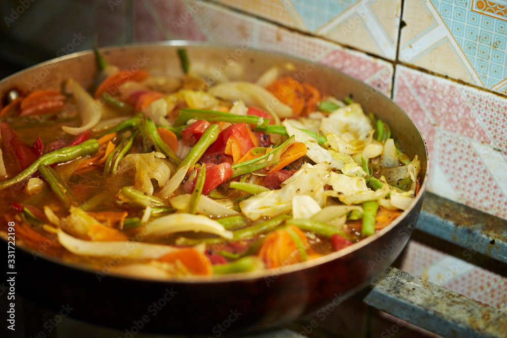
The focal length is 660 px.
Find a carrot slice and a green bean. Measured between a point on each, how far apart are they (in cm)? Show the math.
Carrot slice: at (190, 261), depth: about 38.8 cm
Green bean: at (238, 233), depth: about 42.5 cm
Gap across the image: about 3.0 cm
Depth gap = 42.5 - 38.8 = 3.7 cm
Straight-line distance = sqrt(gap across the image^2 + depth gap^2) = sqrt(3.0^2 + 3.7^2) = 4.8 cm
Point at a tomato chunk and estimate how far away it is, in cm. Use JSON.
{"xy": [213, 176], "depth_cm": 45.9}
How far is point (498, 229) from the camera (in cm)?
53.1
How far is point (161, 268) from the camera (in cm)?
38.5
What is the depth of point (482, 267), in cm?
58.7
